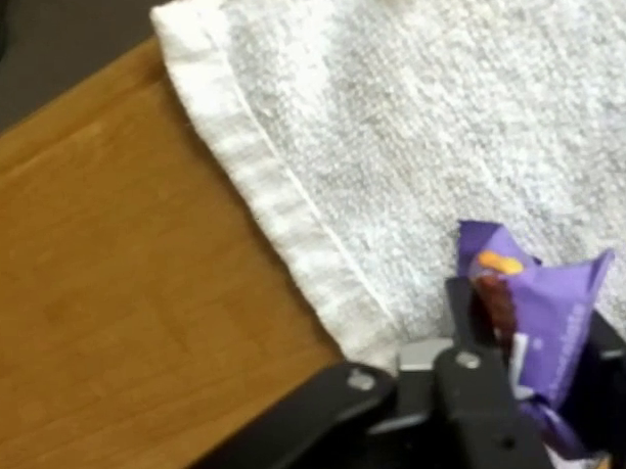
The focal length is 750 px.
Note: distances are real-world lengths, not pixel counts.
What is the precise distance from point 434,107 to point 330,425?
0.309 feet

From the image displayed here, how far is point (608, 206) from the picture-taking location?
171 mm

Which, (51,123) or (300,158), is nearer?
(300,158)

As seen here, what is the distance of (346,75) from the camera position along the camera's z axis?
18.1 cm

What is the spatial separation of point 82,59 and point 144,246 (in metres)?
0.909

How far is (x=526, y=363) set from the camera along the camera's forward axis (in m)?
0.141

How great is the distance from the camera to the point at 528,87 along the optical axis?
173 millimetres

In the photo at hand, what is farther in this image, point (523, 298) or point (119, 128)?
point (119, 128)

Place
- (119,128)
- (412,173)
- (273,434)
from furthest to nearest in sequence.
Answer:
(119,128) > (412,173) > (273,434)

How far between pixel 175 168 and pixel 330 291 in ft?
0.171

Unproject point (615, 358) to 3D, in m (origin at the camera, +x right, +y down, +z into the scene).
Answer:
(0.053, 0.022, 0.127)

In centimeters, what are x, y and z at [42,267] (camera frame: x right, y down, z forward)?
(-7.4, 0.9, 21.5)

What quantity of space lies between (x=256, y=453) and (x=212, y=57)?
0.375ft

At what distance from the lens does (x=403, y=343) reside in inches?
7.44

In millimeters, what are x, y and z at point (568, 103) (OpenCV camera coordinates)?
(60, -31, 171)

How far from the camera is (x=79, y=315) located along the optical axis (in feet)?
0.704

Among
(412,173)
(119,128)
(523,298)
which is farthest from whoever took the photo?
(119,128)

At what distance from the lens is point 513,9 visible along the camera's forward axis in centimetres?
17.0

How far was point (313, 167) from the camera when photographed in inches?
7.39

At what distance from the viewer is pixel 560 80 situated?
0.171 m

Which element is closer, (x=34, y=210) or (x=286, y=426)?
(x=286, y=426)

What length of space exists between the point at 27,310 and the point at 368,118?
0.367 feet

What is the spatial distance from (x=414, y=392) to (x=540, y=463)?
3.6 centimetres
